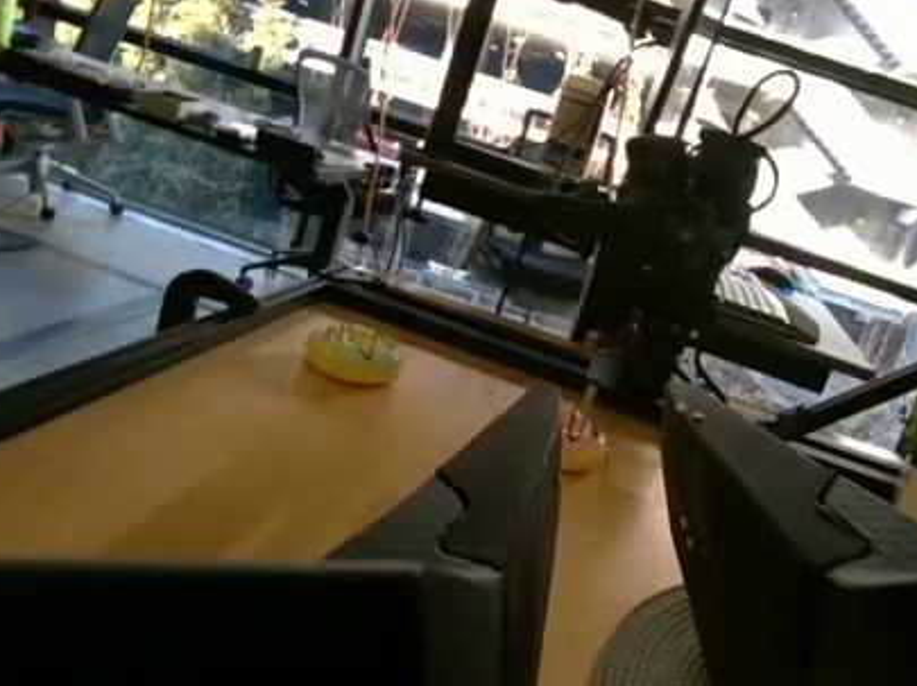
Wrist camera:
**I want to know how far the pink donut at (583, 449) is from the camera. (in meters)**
Maybe 0.632 m.

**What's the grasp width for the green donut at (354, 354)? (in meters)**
Probably around 0.083 m.

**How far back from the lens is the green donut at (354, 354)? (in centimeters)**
Approximately 63.1 cm.

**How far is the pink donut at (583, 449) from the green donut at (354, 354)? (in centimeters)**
21.3 cm

